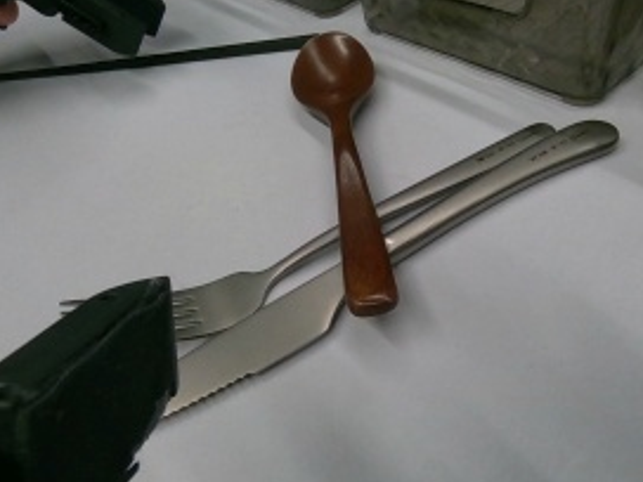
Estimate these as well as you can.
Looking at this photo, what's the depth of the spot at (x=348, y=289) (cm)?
15.7 centimeters
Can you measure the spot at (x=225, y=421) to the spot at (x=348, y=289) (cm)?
5.4 centimeters
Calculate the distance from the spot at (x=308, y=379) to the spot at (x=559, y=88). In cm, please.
16.3 centimeters
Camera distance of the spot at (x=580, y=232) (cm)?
16.8 centimeters
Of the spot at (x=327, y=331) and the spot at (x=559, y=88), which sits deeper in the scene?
the spot at (x=559, y=88)
